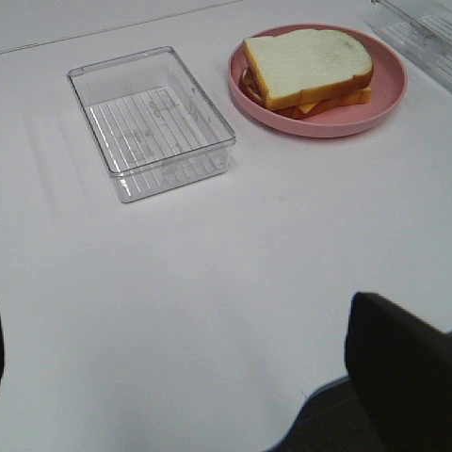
Width-wise, the slice at 308,65 comes in at 137 mm.
The distance of the slice at 308,65 from the plate at 341,121 is about 75 mm.
From the viewpoint of this photo, the slice at 308,65 is 537 mm away.
